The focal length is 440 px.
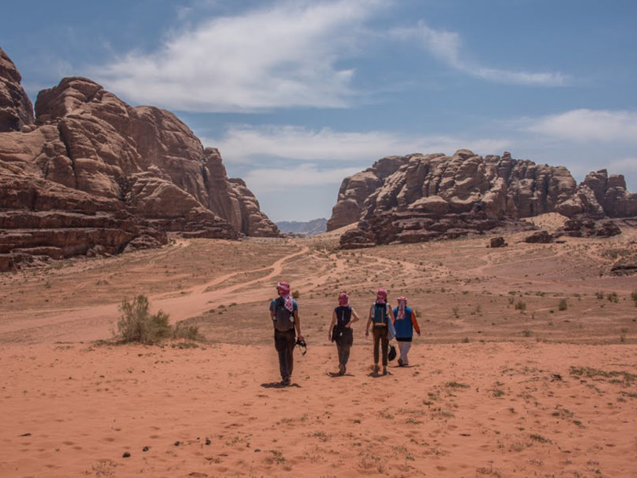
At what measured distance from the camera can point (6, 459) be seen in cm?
572

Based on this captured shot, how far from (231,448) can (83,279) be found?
38.4 metres

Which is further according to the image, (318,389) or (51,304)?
(51,304)

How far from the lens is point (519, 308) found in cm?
2347

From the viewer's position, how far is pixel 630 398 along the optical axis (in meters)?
8.61

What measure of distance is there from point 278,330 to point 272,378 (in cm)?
152

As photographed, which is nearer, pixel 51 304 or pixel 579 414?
pixel 579 414

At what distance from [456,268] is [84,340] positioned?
43.0 m

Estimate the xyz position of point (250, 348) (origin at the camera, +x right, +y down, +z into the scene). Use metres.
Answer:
(-2.33, 3.74, 15.01)

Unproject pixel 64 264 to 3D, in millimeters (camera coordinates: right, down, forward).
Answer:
(-27430, 2822, 46959)

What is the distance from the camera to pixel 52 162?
6994 cm

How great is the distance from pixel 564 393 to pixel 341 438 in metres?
5.07

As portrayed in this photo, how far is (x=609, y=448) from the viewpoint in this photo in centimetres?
654

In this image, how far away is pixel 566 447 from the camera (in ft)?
21.6

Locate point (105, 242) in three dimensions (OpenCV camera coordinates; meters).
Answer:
(-27.99, 0.44, 57.21)

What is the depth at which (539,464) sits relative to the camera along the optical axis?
20.0ft

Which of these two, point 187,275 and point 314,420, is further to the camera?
point 187,275

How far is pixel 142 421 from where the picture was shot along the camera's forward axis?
7.50m

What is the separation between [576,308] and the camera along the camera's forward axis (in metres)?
23.2

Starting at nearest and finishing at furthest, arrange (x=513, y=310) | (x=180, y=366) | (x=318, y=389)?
1. (x=318, y=389)
2. (x=180, y=366)
3. (x=513, y=310)

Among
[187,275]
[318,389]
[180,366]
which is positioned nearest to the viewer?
[318,389]

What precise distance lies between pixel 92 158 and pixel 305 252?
134 ft

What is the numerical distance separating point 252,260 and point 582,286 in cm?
3818
